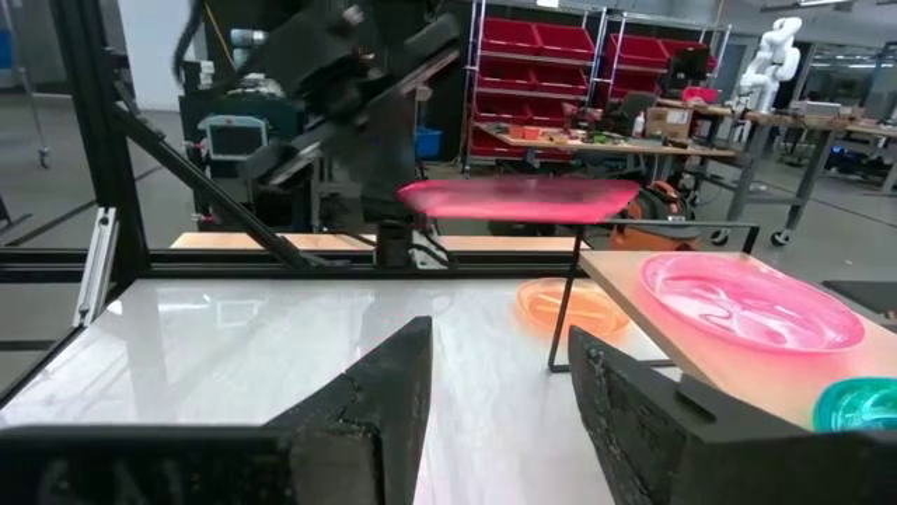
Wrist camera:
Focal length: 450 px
To drag the green plate at x=858, y=401 away from the centre of the photo, which way should it be pulled, left or right?
A. left
B. right
-> B. right
To slide the green plate at x=858, y=401 away from the centre of the photo, which side of it should you push on, right or left?
A. left
B. right
-> A. left
